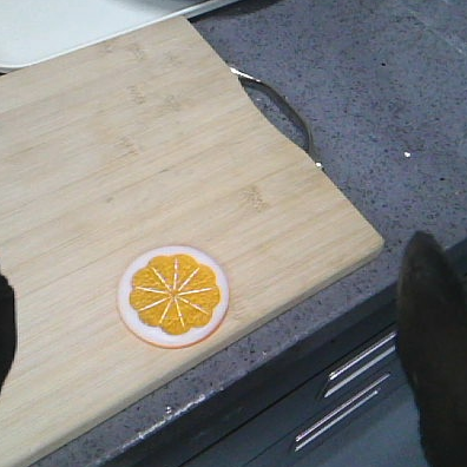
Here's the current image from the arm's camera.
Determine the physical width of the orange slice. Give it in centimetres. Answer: 5.8
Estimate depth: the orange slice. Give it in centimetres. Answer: 30.4
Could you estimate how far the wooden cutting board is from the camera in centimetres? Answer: 34.7
